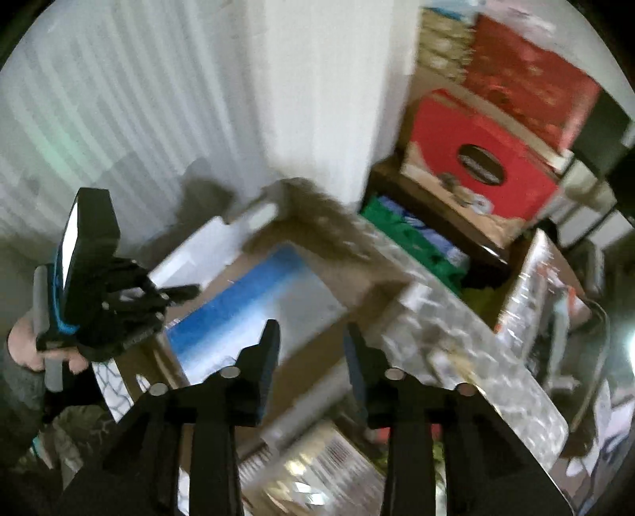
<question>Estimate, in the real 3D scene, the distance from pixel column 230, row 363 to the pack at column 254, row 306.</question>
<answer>6.4 centimetres.</answer>
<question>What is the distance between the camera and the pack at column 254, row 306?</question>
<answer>24.1 centimetres.</answer>
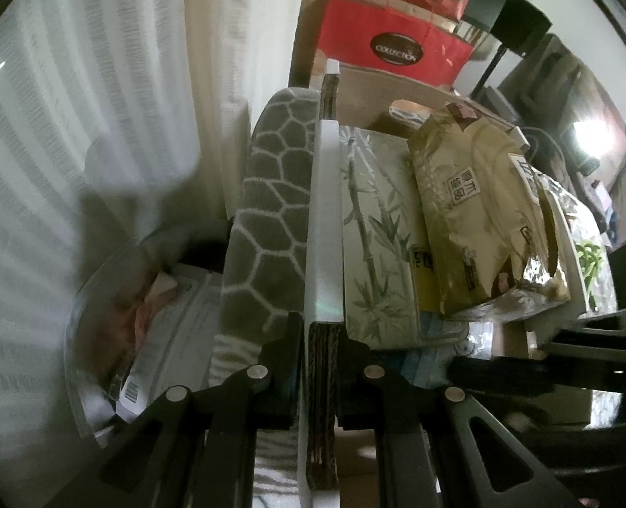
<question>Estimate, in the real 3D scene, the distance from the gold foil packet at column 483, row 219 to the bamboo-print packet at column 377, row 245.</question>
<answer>6.2 centimetres.</answer>
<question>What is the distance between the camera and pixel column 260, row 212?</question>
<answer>16.1 centimetres.</answer>
